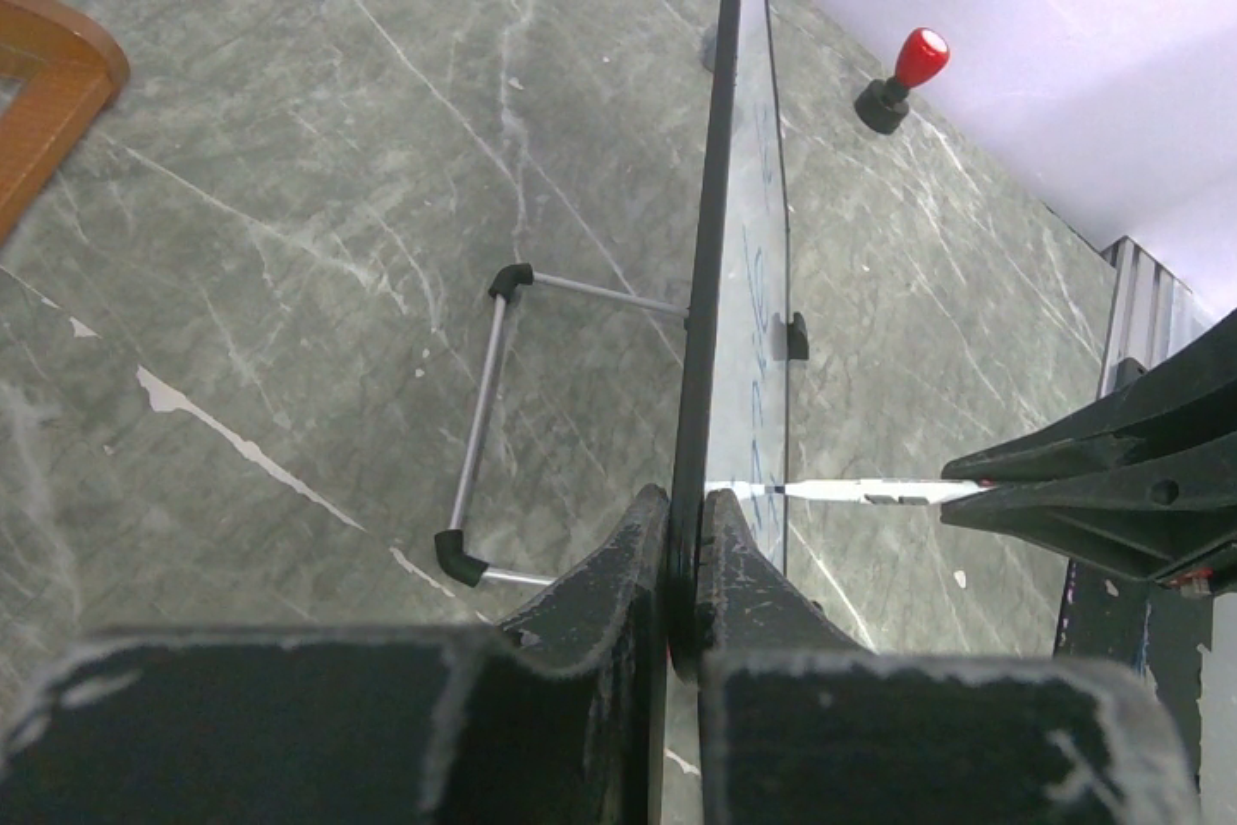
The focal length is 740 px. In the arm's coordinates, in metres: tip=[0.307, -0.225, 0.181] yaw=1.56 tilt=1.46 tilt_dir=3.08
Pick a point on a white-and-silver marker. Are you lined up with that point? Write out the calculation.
White-and-silver marker: at (859, 490)
Spot straight below the gripper: (692, 504)
Offset right in the image ≈ 0.108 m
Offset up in the image ≈ 0.066 m
Image right, in the arm's axes = (cos(yaw), sin(yaw)) = (cos(1.56), sin(1.56)) = (0.011, 1.000)
Image up, in the arm's axes = (-sin(yaw), cos(yaw)) = (-1.000, 0.011)
Move = offset right × image right + offset up × image up = 0.108 × (0.011, 1.000) + 0.066 × (-1.000, 0.011) = (-0.065, 0.109) m
Goal = tip + move = (0.307, -0.225) + (-0.065, 0.109) = (0.242, -0.116) m
Distance to move = √((-0.065)² + 0.109²) = 0.127 m
Lined up (within 0.02 m)? 0.127 ≥ 0.02, so no
